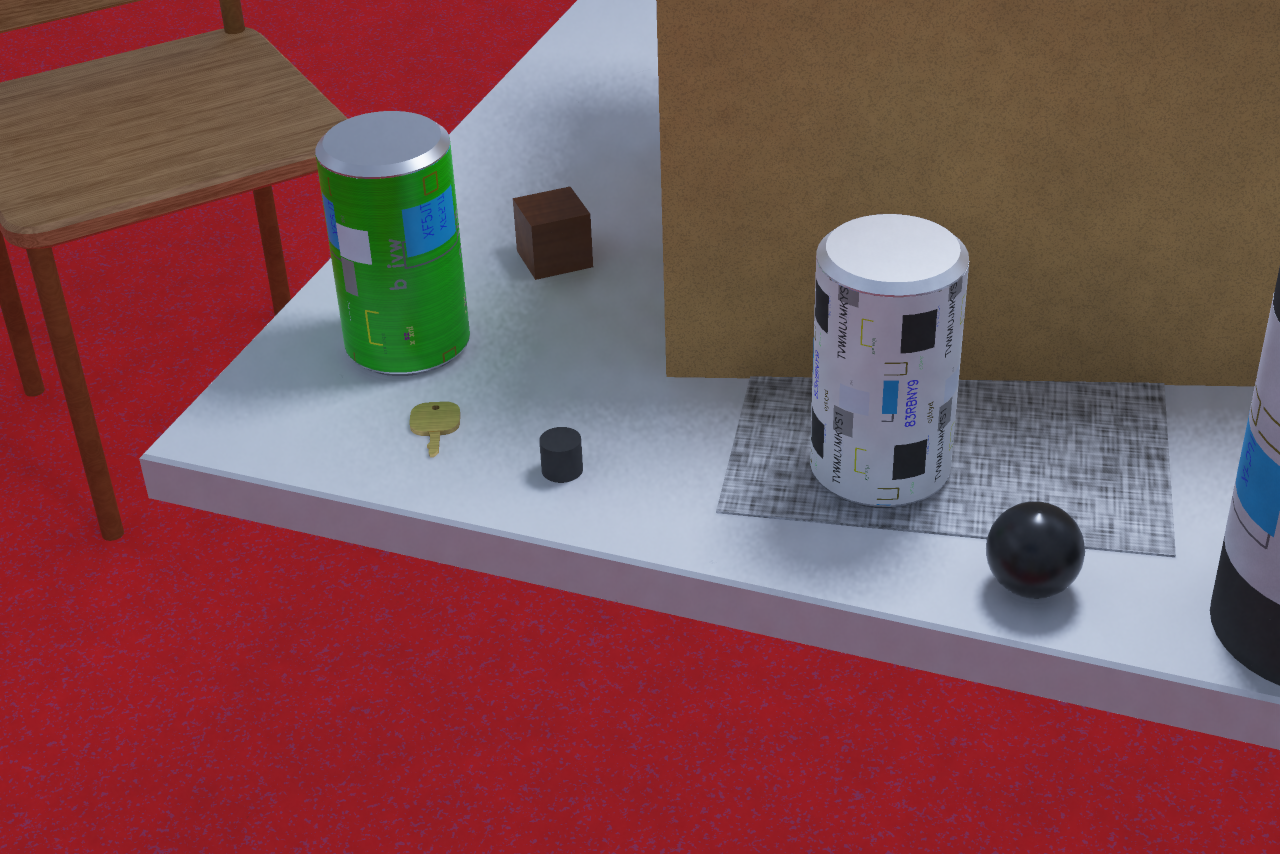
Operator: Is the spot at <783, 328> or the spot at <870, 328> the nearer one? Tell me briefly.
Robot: Looks like the spot at <870, 328>.
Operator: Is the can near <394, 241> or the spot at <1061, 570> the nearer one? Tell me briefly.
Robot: Looks like the spot at <1061, 570>.
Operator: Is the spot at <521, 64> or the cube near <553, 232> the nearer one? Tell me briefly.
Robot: Looks like the cube near <553, 232>.
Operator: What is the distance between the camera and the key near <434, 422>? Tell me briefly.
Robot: 90.3 centimeters or so.
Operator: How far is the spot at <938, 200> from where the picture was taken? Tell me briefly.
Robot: About 86.3 centimeters from the camera.
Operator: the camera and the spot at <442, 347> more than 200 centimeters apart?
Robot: no
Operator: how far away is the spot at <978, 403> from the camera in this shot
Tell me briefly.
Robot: The depth is 90.5 centimeters.
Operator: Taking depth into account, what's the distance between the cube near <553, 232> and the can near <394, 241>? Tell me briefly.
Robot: Around 13.4 centimeters, point to point.
